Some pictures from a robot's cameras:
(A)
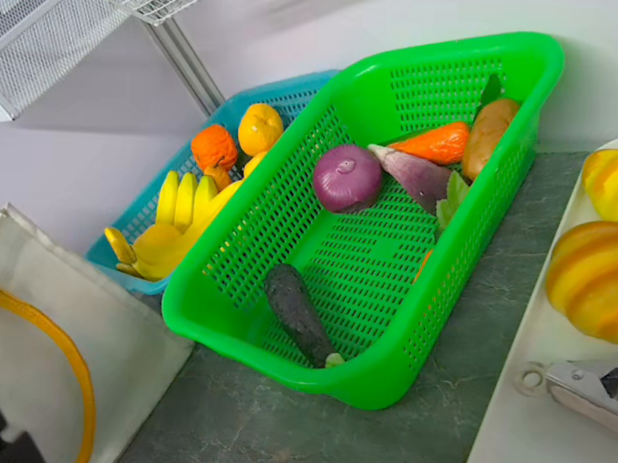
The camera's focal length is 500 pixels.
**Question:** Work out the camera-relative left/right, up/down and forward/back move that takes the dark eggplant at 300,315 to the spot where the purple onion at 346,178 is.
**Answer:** Right by 49mm, up by 132mm, forward by 71mm

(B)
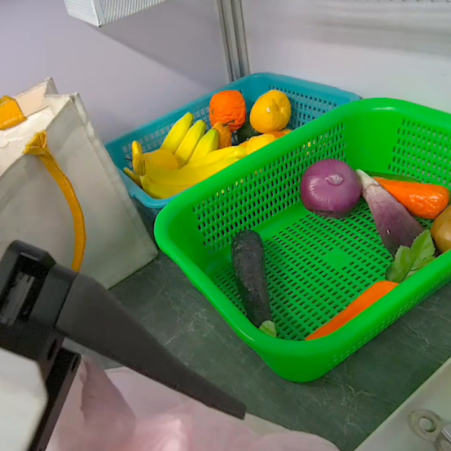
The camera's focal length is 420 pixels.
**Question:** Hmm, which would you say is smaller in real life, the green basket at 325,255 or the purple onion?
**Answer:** The purple onion

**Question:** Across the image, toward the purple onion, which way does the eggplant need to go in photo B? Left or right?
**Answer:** Right

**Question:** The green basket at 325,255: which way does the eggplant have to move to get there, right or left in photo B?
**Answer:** Right

